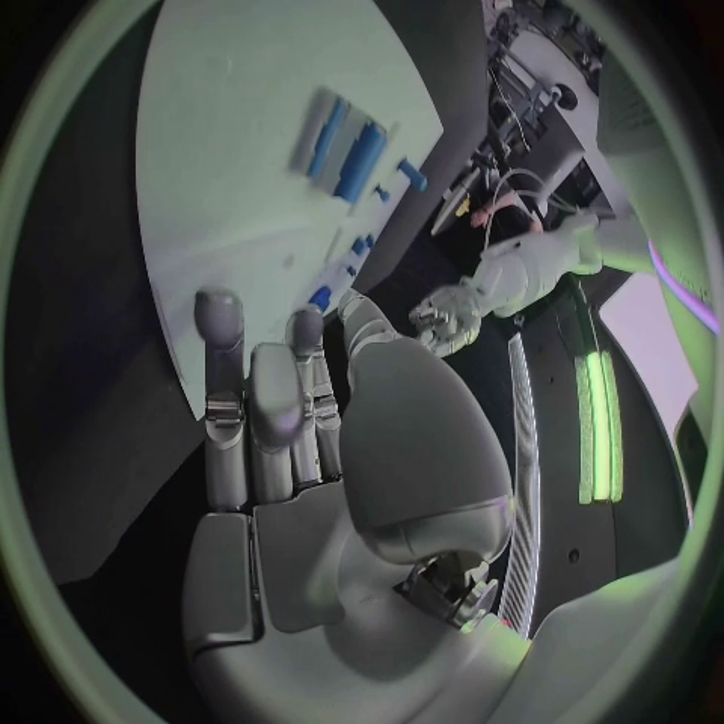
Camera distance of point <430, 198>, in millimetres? 490 mm
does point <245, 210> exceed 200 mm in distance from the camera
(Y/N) N
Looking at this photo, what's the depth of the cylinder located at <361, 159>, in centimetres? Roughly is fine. 13 cm
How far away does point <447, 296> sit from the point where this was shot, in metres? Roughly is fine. 0.32 m
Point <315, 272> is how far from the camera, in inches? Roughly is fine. 11 in
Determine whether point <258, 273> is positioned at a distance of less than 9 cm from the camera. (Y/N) N
